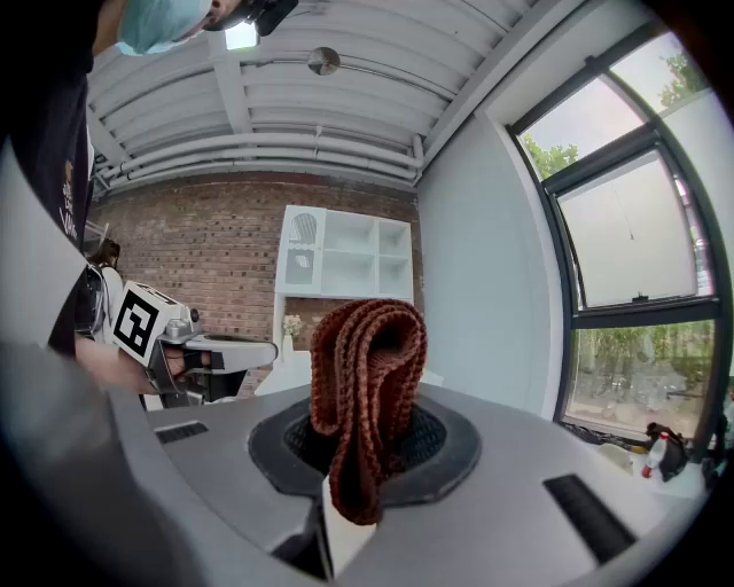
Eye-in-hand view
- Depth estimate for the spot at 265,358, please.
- 0.18 m.
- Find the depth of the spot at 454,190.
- 1.31 m.
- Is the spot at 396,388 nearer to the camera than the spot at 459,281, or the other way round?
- The spot at 396,388.
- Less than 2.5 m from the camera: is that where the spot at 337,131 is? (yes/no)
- Yes.
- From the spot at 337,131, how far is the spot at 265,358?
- 2.15 m.
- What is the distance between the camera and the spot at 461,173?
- 1.20 m.
